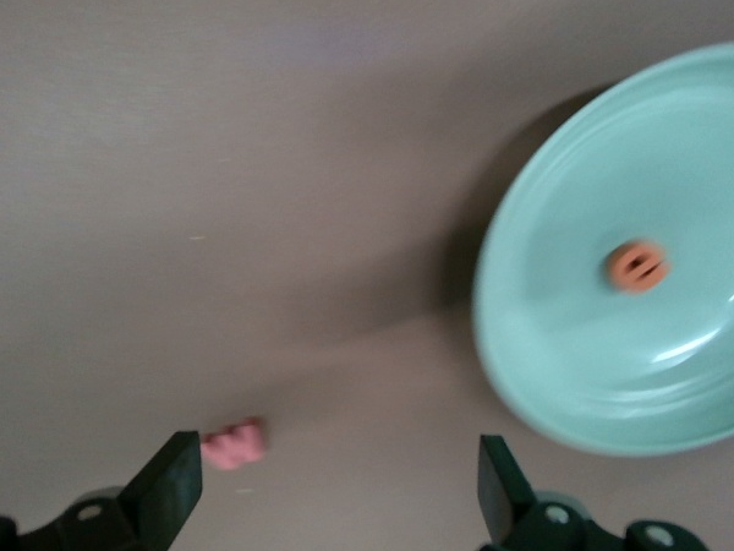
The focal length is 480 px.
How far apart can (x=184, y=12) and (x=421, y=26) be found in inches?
3.83

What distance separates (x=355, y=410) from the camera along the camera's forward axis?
267 millimetres

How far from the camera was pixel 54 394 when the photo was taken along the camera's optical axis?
258 mm

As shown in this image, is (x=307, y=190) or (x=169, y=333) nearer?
(x=307, y=190)

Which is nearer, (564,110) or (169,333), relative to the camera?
(564,110)

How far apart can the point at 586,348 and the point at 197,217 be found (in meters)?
0.21

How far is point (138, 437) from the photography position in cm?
27.1

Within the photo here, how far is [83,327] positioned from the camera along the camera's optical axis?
0.24 metres

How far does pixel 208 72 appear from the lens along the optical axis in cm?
20.0

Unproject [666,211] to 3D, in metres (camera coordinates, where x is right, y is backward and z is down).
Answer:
(0.143, -0.222, -0.031)

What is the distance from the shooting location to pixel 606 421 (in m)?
0.26

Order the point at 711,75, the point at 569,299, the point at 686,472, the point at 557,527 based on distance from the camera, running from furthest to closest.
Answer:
the point at 686,472 → the point at 569,299 → the point at 711,75 → the point at 557,527

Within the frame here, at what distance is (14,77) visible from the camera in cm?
19.9

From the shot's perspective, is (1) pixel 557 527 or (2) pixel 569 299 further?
(2) pixel 569 299

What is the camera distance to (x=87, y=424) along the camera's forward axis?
266 mm

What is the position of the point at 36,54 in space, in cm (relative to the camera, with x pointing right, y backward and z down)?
(-13.7, -19.6, -9.2)

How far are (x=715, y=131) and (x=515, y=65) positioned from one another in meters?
0.10

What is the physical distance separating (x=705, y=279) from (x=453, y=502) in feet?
0.63

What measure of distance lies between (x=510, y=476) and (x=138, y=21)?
8.46 inches

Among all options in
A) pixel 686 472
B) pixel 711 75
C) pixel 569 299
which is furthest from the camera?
pixel 686 472

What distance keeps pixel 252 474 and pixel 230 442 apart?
32 mm

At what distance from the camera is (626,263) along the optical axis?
0.743ft

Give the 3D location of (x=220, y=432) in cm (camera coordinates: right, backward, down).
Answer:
(-8.3, -26.9, 8.9)
